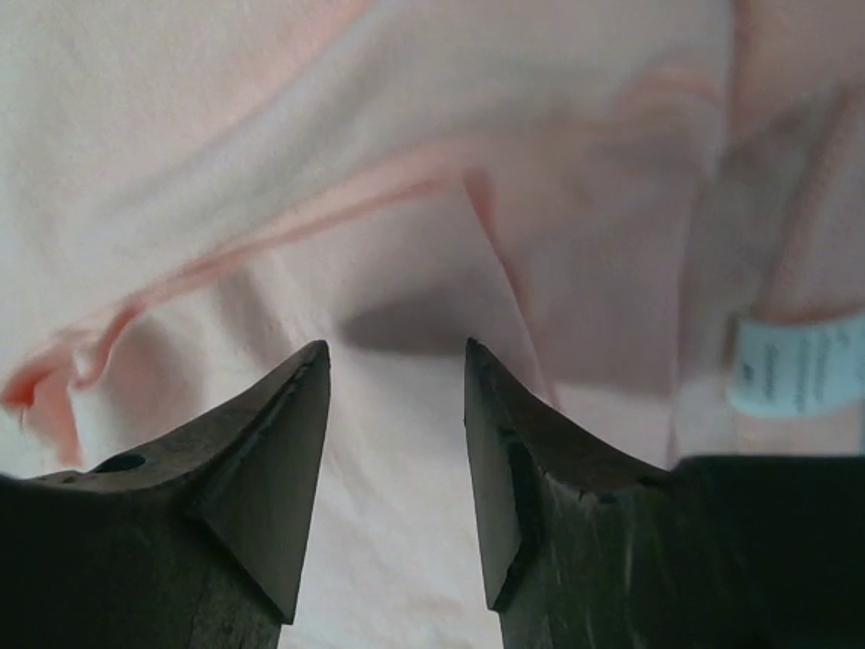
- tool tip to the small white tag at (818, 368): 100 millimetres
